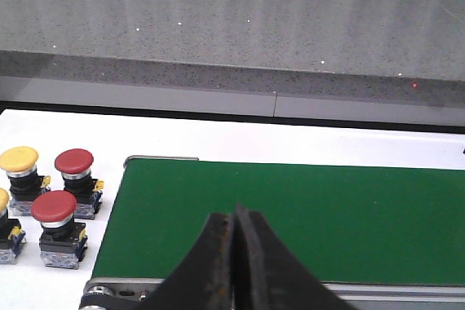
> Width of the red button at pixel (74, 161) greater than 0.05m?
No.
> Estimate the true distance between the red button at pixel (74, 161) and the yellow button at pixel (20, 158).
Approximately 0.054m.
> How far away from the viewer does the red button at pixel (74, 161) sit?
Approximately 0.416m.
